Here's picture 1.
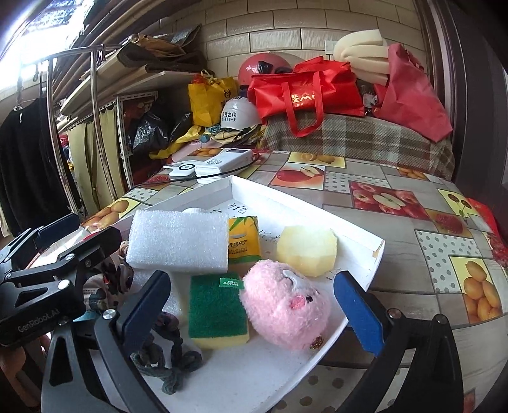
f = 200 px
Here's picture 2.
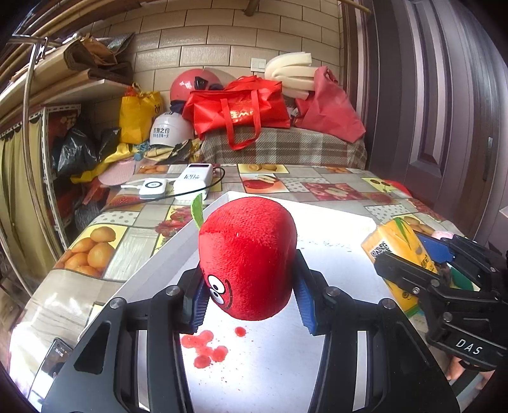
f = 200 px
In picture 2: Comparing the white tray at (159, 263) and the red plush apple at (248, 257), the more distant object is the white tray.
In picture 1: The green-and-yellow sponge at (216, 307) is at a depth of 12.8 cm.
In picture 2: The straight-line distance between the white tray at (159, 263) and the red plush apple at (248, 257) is 14.4 cm.
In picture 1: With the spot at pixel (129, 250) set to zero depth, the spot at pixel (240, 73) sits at 55.6 cm.
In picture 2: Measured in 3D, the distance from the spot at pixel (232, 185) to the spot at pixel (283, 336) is 38.1 cm.
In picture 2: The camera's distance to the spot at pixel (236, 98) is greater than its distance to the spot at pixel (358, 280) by 45.8 cm.
